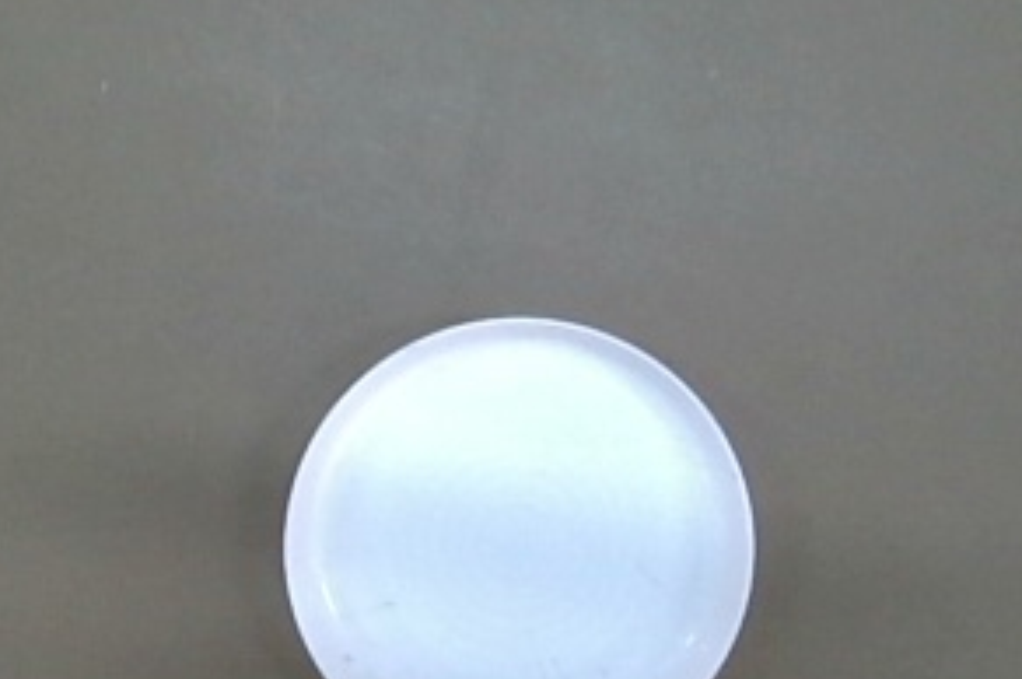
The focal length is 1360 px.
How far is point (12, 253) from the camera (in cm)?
54.9
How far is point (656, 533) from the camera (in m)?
0.543
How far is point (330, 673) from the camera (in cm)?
54.4
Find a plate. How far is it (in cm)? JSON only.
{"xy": [519, 540], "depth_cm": 54.6}
